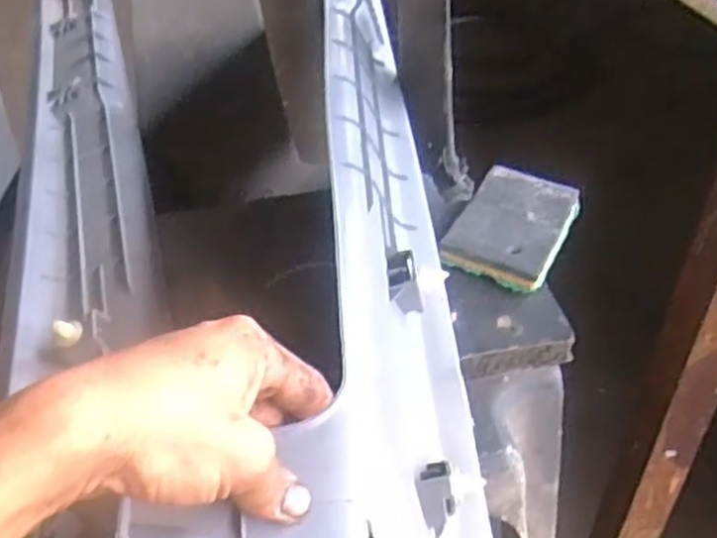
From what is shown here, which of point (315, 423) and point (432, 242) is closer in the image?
point (315, 423)

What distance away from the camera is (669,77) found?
1430 mm

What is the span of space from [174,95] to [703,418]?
18.94 inches

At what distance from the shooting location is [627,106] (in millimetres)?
1501

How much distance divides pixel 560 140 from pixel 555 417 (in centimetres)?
119.8

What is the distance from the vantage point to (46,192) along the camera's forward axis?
0.567 m

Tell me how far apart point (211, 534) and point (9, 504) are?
0.102 meters

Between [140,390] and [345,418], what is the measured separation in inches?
4.52

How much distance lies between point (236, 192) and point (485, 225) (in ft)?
0.757

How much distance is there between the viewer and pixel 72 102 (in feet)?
2.157

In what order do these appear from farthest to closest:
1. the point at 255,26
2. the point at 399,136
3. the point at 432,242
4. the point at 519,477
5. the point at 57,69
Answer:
the point at 57,69
the point at 255,26
the point at 399,136
the point at 432,242
the point at 519,477

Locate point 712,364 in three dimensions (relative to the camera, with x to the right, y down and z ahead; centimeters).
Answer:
(24.9, 6.7, 55.5)

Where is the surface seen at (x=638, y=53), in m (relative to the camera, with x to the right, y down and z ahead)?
(0.517, -0.397, 1.477)

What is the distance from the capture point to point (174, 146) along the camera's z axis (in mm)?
634

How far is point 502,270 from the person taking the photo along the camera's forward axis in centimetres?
49.8

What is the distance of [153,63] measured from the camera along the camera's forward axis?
2.028ft

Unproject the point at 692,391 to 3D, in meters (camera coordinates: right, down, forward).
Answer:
(0.242, 0.089, 0.570)

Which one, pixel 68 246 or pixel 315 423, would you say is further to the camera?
pixel 68 246

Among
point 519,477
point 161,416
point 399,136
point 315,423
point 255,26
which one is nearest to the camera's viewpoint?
point 161,416

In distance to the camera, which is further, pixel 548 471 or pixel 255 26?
pixel 255 26

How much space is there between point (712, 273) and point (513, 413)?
0.548 ft

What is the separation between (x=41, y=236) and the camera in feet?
1.732

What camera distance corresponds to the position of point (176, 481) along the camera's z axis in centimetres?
25.7
